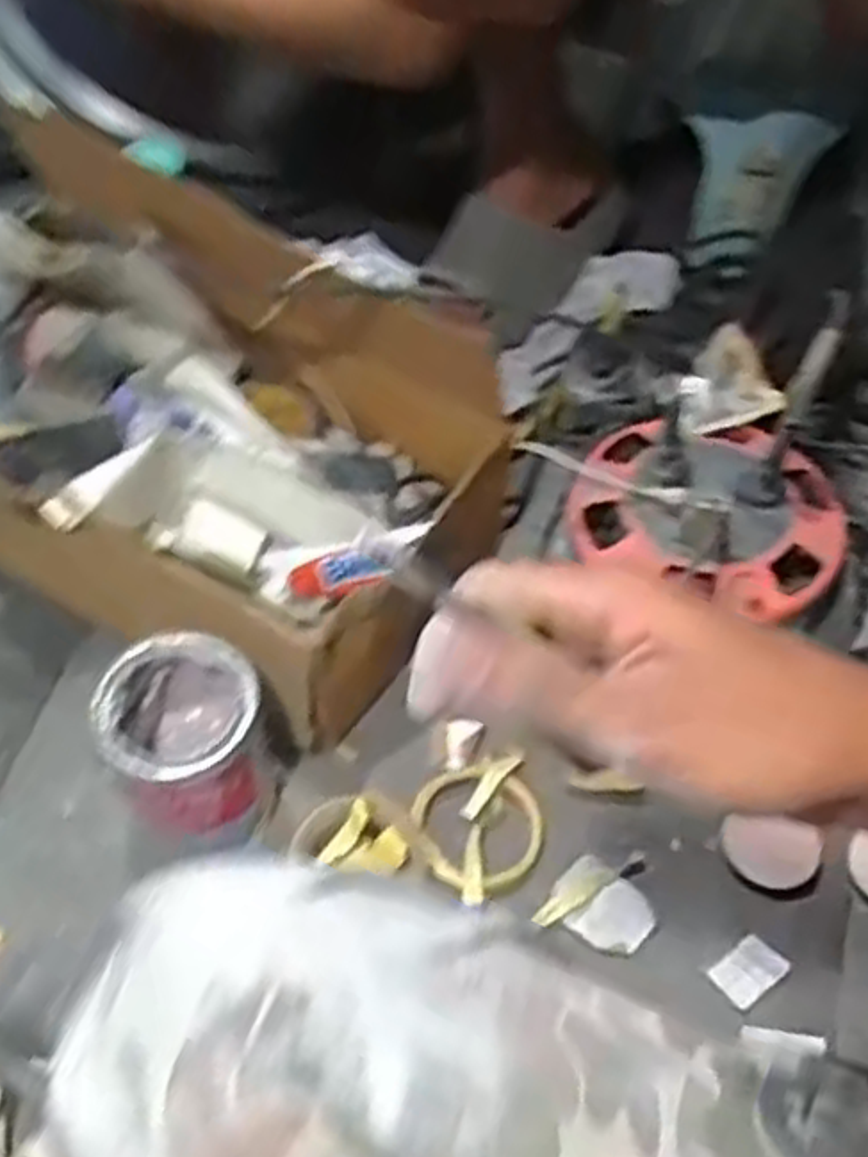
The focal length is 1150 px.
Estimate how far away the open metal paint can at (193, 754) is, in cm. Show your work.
Edges: (184, 632), (184, 849)
Real size ≈ 14.8 cm
Size in pixels = 849 − 632 = 217 px
Depth = focal length × real size / size in pixels = 1150 × 14.8 / 217 = 78.4 cm
